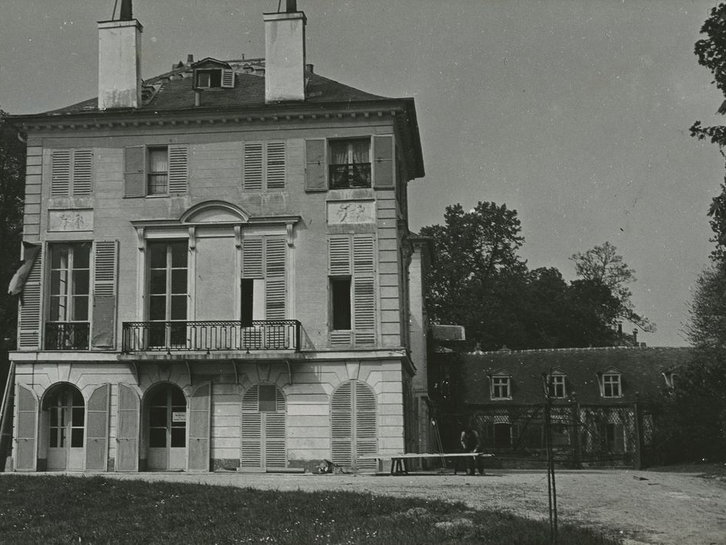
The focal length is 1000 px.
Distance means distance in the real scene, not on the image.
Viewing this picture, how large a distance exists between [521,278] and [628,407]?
17212 millimetres

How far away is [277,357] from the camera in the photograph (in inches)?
1087

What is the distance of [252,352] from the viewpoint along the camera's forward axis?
90.9 ft

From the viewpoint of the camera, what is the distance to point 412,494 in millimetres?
19085

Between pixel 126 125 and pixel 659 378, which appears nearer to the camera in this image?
pixel 126 125

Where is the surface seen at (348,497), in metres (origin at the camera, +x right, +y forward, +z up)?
(-0.25, 18.07, -4.09)

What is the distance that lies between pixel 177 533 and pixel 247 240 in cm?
1393

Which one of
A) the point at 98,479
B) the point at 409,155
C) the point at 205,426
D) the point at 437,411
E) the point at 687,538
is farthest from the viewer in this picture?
the point at 437,411

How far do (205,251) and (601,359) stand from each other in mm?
34786

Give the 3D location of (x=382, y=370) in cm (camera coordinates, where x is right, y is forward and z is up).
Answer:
(55, 2795, -276)

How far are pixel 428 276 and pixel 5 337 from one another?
2699 cm

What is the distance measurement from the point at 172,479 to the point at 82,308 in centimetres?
804

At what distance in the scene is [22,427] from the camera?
1135 inches

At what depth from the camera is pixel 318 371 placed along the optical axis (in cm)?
2809

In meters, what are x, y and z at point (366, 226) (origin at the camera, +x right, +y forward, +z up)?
(0.09, 28.73, 1.31)

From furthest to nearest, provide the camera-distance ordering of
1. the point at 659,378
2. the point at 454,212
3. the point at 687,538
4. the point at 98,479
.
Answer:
the point at 454,212 > the point at 659,378 > the point at 98,479 > the point at 687,538

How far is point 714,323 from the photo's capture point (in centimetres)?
4024

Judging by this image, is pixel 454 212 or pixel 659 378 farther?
pixel 454 212

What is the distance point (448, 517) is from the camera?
16549mm

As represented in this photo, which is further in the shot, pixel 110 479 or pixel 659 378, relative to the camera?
pixel 659 378

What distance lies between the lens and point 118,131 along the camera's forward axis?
1177 inches

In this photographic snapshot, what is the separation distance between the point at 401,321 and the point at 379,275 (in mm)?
1519

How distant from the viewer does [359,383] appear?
91.6 feet
